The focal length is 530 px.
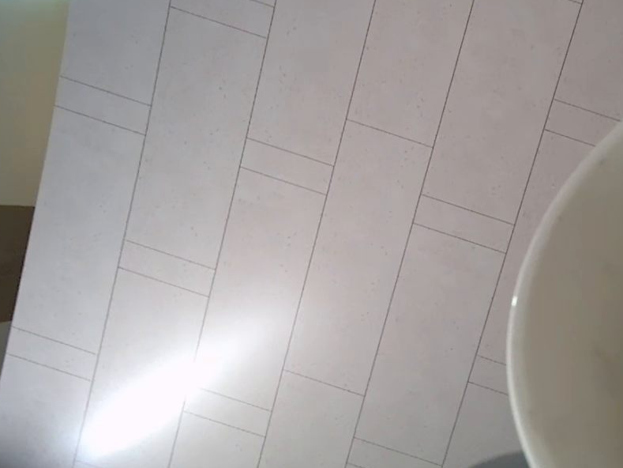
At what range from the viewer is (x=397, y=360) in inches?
28.58

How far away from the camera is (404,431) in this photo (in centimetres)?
73.6

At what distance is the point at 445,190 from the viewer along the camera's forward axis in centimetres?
67.6

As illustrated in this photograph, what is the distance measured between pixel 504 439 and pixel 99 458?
583mm

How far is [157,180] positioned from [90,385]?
0.960ft

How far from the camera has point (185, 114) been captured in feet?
2.523

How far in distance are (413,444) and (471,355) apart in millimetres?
145

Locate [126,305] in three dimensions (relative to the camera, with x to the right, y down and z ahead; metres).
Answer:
(-0.239, 0.092, 0.832)

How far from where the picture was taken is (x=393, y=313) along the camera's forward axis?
0.719 m

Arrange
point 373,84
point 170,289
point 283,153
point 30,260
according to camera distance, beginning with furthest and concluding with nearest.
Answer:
point 30,260 → point 170,289 → point 283,153 → point 373,84

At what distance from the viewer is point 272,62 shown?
723mm

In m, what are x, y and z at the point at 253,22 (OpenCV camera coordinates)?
(-0.065, -0.252, 0.722)

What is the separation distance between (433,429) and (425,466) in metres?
0.052

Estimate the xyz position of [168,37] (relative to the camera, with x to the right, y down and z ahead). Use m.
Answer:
(-0.172, -0.237, 0.760)

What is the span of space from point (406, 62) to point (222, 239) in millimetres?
331

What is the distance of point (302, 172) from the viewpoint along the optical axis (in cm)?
73.2

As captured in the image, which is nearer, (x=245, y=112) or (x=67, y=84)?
(x=245, y=112)

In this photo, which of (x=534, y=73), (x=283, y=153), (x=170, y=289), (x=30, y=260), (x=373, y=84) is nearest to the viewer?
(x=534, y=73)

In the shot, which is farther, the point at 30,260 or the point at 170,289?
the point at 30,260

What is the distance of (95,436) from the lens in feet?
2.864

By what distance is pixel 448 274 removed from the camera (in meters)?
0.690

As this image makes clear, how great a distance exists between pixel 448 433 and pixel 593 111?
44.9 cm

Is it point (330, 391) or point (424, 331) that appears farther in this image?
point (330, 391)
